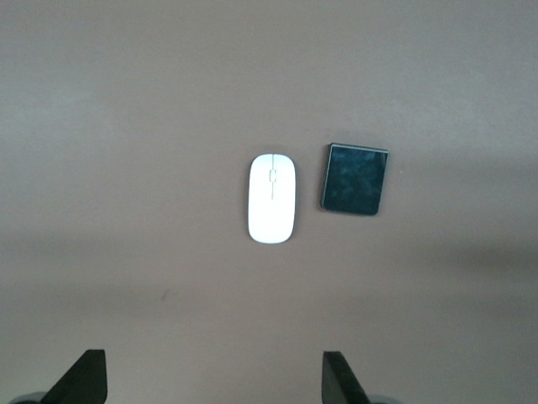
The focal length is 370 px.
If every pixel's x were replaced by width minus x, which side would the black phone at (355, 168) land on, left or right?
Left
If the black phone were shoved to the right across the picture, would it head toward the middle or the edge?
The edge
